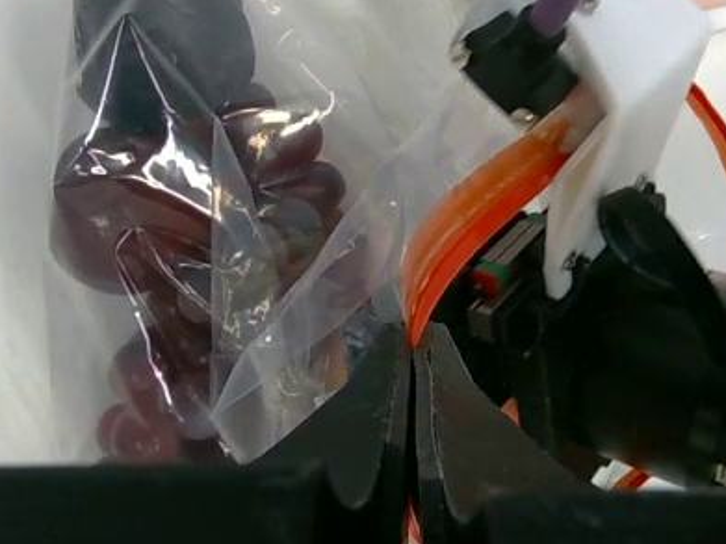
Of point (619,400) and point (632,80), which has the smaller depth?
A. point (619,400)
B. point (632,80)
B

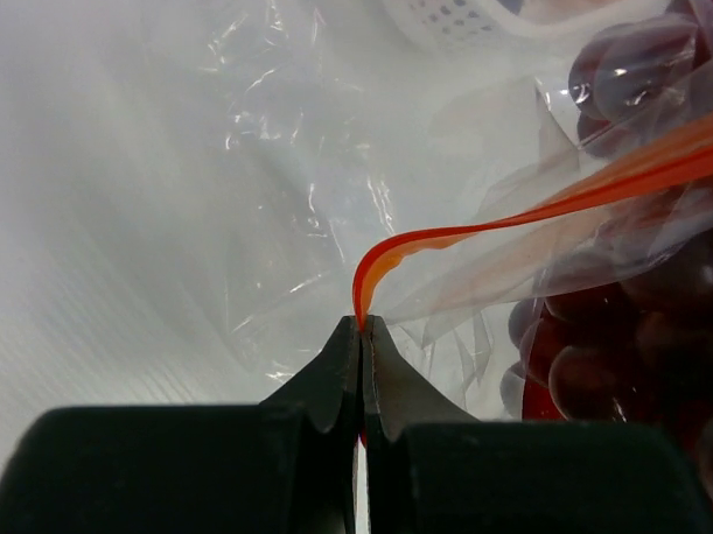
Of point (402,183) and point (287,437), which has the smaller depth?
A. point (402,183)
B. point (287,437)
B

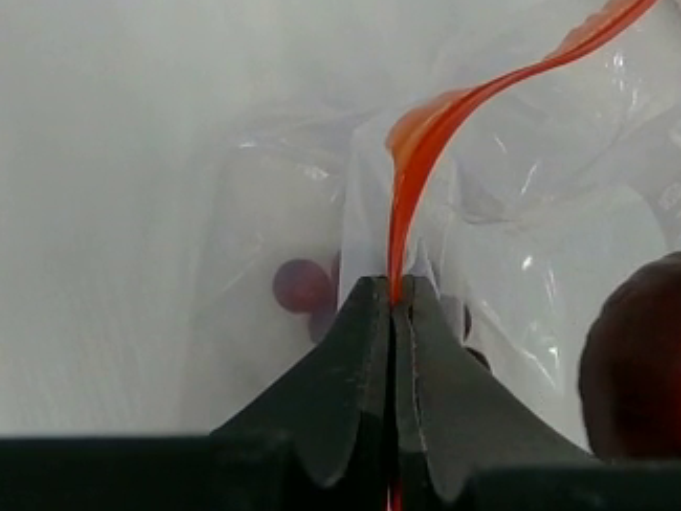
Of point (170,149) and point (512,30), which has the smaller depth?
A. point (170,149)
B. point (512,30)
A

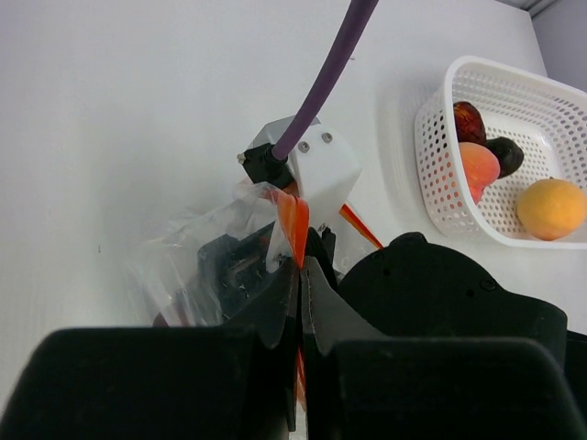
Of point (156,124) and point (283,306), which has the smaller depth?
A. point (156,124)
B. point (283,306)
B

